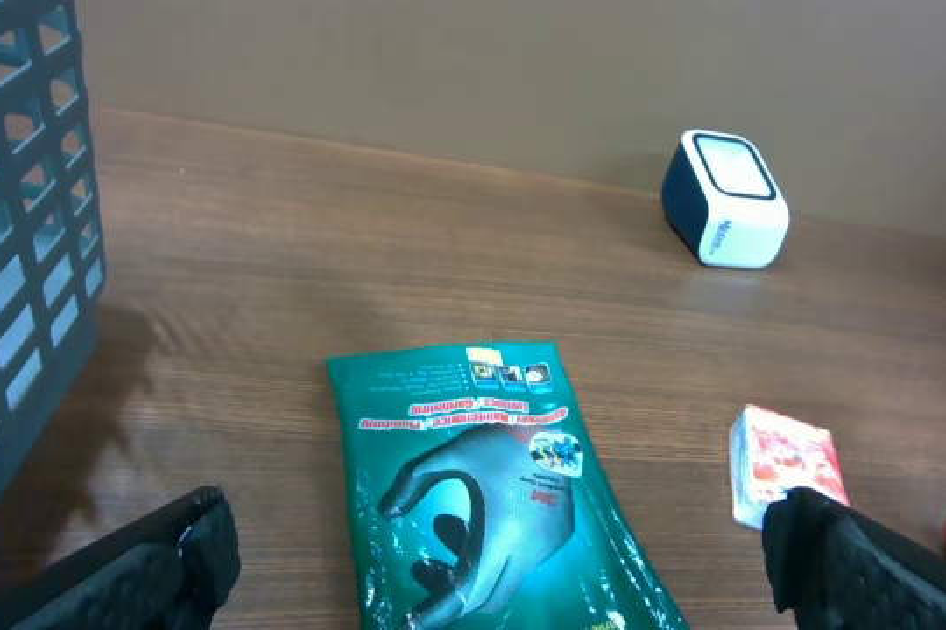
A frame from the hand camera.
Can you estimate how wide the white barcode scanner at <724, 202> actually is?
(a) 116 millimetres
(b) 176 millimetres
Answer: a
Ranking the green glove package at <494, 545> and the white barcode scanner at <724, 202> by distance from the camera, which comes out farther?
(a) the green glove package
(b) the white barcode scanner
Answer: b
